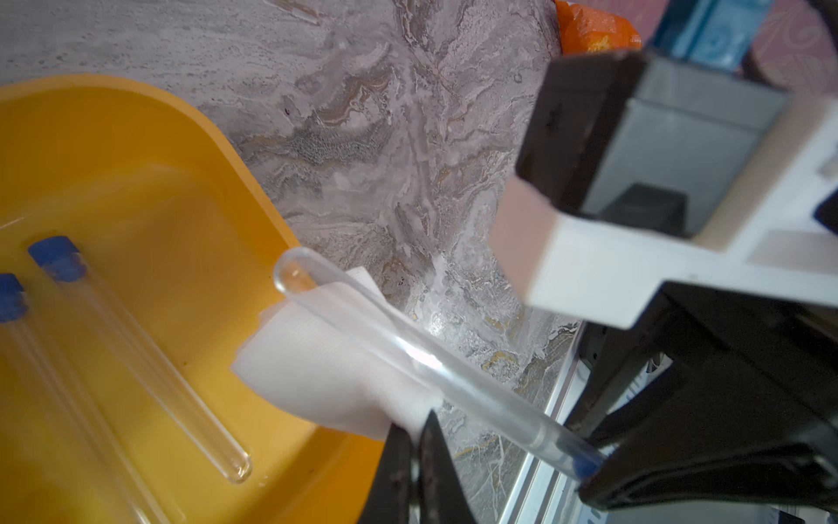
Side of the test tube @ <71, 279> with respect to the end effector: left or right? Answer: Left.
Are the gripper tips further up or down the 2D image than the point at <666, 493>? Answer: Up.
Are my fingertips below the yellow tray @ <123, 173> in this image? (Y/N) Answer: Y.
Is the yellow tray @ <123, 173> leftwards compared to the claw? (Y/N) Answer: Y.
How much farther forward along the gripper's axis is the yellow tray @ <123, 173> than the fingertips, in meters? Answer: Around 0.112 m.
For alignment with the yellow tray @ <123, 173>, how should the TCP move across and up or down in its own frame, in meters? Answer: Left 0.171 m, then up 0.052 m.
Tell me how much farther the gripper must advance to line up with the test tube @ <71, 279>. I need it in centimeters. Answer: Around 7.2 cm.
